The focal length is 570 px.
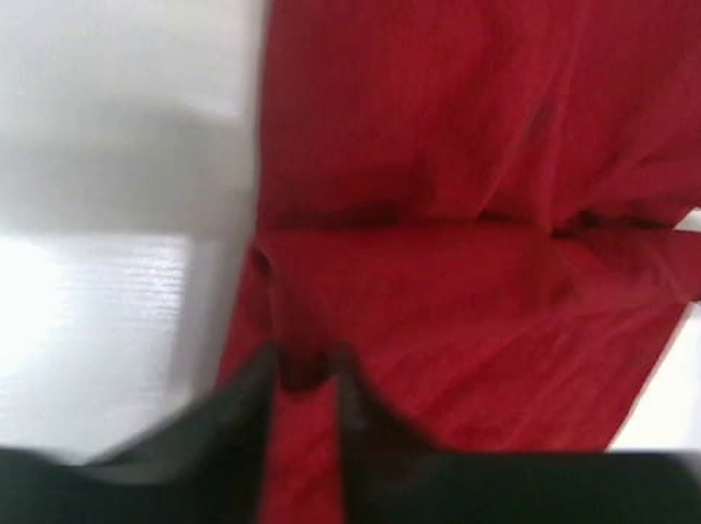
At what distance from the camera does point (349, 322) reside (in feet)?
0.552

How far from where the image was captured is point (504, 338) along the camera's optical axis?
0.773 feet

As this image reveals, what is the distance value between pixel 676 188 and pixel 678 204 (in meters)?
0.012

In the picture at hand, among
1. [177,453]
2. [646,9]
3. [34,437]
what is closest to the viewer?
[177,453]

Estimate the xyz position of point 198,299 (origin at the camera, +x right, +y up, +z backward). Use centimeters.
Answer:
(-4.7, -1.2, -17.5)

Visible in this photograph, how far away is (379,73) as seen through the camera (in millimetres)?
161

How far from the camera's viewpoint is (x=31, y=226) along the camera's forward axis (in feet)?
0.459

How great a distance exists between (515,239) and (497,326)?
3.2 centimetres

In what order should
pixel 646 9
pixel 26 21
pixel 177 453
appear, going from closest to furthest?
pixel 177 453, pixel 26 21, pixel 646 9

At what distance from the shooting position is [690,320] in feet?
1.217

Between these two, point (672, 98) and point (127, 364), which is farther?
point (672, 98)

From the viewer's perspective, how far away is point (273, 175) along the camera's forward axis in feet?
0.539

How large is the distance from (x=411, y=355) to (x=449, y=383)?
3.7cm

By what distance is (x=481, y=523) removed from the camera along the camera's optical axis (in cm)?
3.1

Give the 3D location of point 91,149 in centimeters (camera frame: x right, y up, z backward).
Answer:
(-6.4, 2.8, -14.0)

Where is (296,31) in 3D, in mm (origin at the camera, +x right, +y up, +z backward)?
(-14, 59, -149)

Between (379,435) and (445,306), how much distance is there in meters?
0.106

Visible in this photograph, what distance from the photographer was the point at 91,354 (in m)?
0.164

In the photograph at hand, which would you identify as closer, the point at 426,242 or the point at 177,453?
the point at 177,453

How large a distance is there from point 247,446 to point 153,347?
0.098 meters

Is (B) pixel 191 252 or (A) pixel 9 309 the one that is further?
(B) pixel 191 252

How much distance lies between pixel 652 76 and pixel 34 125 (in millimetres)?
212

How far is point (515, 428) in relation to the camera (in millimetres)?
280
